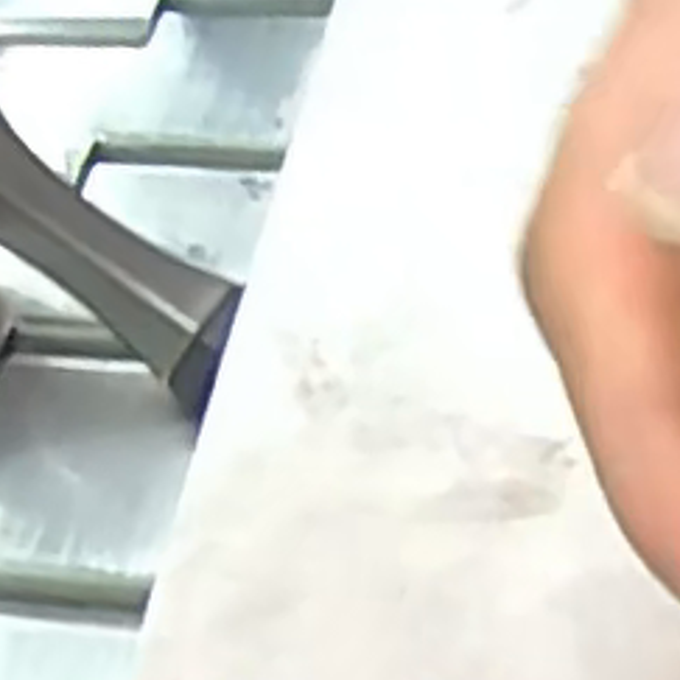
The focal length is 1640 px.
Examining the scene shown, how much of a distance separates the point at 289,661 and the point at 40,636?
0.296ft

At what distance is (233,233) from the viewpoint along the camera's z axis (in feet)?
1.24

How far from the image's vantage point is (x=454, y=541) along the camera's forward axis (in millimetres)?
246

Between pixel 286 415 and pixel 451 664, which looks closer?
pixel 451 664

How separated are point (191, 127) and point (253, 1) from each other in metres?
0.06

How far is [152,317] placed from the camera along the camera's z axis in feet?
1.11

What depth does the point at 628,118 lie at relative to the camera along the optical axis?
0.509 feet

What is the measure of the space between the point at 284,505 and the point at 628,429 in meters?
0.12

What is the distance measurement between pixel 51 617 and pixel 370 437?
0.291 ft

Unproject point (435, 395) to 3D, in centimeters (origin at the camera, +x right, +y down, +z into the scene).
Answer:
(1.6, 0.9, 26.7)

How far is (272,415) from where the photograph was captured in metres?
0.27

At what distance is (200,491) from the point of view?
26.4 cm

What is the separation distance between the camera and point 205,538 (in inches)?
10.09

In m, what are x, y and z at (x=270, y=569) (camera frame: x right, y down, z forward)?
(-0.010, 0.034, 0.248)

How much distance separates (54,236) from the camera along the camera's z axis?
13.28 inches

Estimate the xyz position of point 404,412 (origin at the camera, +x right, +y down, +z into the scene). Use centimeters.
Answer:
(1.0, 1.2, 26.5)

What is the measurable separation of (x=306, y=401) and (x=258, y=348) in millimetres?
21

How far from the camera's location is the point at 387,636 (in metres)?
0.24

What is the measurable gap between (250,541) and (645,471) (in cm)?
12.1
